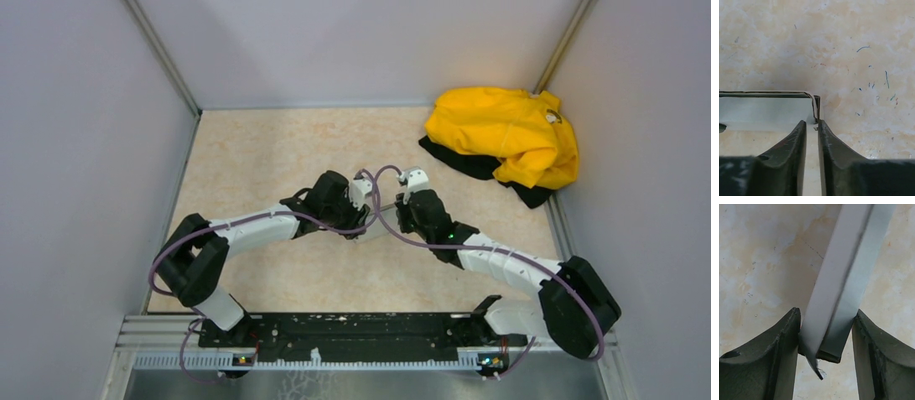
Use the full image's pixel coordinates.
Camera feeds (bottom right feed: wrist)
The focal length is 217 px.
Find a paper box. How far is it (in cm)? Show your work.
Position in the image: (851, 256)
Edge pixels: (825, 255), (871, 271)
Span in pixels = √((871 - 825)² + (271 - 255)²) = 49 px
True span ≈ 2.9 cm
Depth = focal length · true span / span in pixels = 217 · 2.9 / 49 = 12.8 cm
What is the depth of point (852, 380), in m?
0.214
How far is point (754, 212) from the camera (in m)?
0.186
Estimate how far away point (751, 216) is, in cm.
18.6
